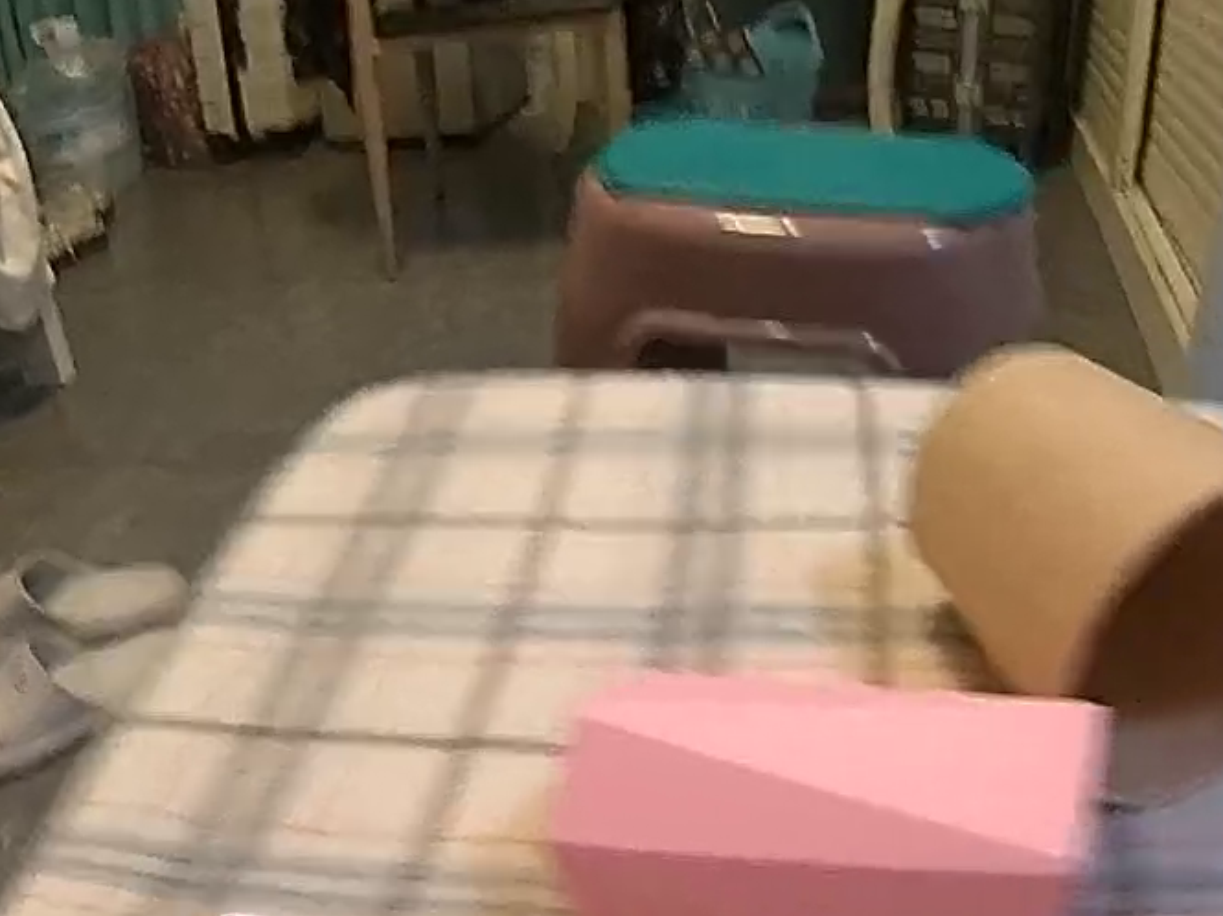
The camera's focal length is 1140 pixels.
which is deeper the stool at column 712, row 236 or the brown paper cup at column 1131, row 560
The stool.
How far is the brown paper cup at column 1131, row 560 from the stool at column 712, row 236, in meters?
0.551 meters.
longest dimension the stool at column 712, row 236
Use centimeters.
31.7 centimeters.
